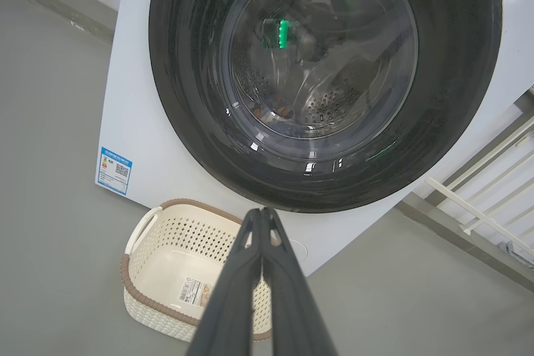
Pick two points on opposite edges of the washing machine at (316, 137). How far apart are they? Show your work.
Physical size ≈ 68.6 cm
Edge pixels: (100, 137), (473, 137)
Size in the image = 473 - 100 = 373 px
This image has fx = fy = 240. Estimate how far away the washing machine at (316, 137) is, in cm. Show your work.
Depth = focal length * physical size / size in the image = 240 * 68.6 / 373 = 44.1 cm
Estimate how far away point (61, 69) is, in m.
0.776
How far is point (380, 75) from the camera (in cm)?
38.2
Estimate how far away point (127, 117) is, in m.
0.444
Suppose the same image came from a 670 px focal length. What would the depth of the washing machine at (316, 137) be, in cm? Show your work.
Depth = focal length * physical size / size in the image = 670 * 68.6 / 373 = 123.2 cm
